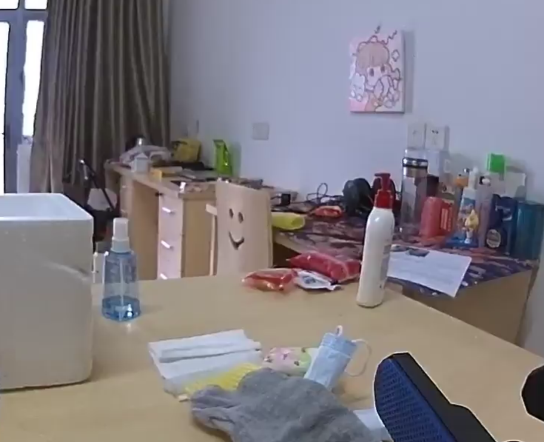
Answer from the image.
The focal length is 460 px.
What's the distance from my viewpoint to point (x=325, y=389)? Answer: 33.4 centimeters
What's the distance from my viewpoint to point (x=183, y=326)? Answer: 54.3 centimeters
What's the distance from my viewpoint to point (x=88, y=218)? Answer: 36.2 centimeters
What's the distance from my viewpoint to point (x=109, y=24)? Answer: 338.1 centimeters
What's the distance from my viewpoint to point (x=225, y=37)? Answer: 271.2 centimeters
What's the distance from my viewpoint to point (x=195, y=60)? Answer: 318.5 centimeters
